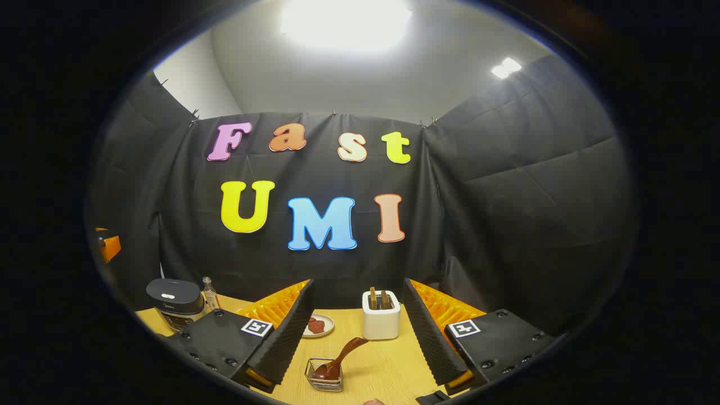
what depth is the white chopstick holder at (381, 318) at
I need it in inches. 17.7
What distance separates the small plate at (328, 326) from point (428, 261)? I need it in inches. 28.3
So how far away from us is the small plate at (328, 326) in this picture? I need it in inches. 21.7
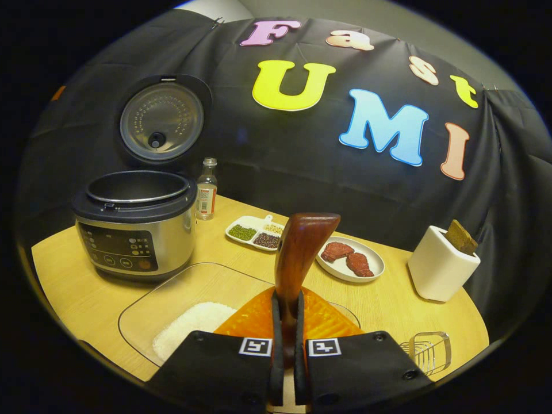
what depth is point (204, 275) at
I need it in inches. 12.3
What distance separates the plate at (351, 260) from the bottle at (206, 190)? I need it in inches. 17.8
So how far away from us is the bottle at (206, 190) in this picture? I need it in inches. 19.1
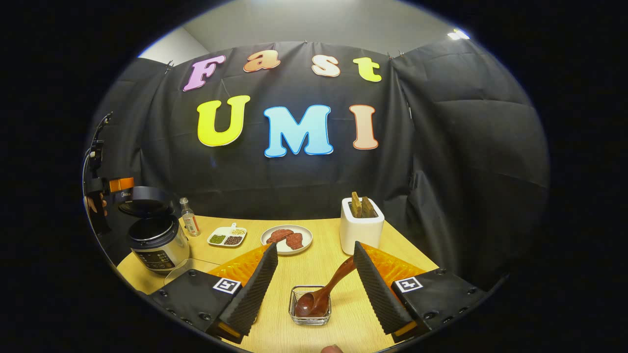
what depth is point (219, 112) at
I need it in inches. 27.4
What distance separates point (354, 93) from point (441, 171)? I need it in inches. 29.1
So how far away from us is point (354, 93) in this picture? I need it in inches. 32.4
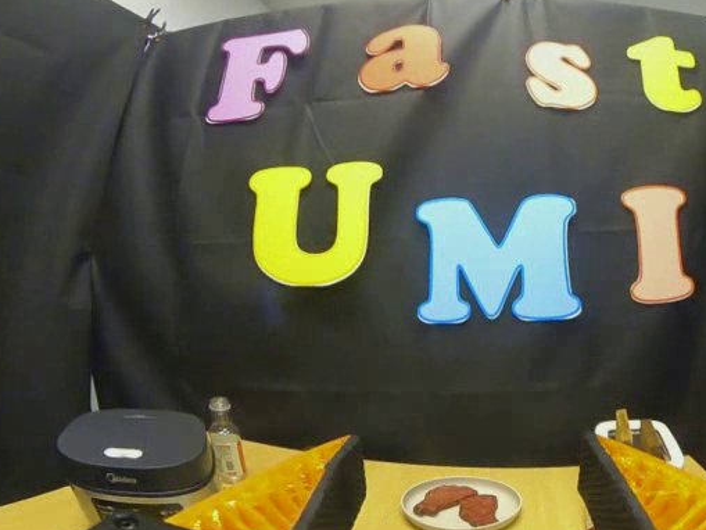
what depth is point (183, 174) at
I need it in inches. 45.9
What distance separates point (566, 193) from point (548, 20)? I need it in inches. 25.0
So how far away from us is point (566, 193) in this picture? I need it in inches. 36.5
